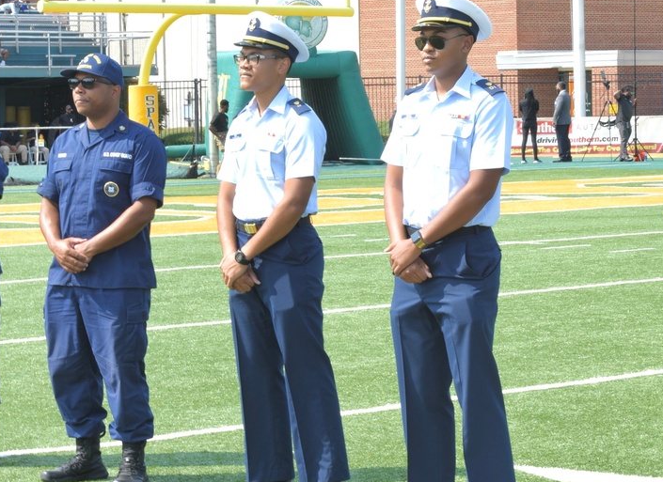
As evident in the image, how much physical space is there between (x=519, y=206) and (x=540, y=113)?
26.2 metres

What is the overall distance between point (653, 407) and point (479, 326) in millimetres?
3014

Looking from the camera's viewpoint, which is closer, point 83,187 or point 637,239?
point 83,187

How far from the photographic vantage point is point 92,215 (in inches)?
259

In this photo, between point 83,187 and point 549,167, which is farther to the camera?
point 549,167

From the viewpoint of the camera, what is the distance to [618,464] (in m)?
6.66

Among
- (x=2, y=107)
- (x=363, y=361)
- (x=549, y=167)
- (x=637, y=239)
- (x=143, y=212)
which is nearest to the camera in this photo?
(x=143, y=212)

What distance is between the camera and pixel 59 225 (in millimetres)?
6744

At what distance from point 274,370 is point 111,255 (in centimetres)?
98

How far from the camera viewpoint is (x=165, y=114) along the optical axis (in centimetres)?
5053

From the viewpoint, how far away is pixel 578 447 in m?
7.03

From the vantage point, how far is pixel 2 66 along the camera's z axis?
3836 centimetres

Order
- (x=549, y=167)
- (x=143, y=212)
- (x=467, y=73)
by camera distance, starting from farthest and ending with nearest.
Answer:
1. (x=549, y=167)
2. (x=143, y=212)
3. (x=467, y=73)

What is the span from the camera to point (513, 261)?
1485cm

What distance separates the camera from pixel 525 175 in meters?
30.3

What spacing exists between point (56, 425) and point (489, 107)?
3.74 metres

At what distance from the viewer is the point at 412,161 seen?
5.43m

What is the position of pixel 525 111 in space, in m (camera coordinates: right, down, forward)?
(4.71, -3.15, 34.48)

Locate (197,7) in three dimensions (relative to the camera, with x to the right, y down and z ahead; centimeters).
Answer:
(-247, -431, 2632)

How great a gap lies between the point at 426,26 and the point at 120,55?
40525mm

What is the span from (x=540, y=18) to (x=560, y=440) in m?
43.6

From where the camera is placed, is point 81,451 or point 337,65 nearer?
point 81,451

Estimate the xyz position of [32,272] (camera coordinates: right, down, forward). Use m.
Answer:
(-3.09, 0.32, 14.78)
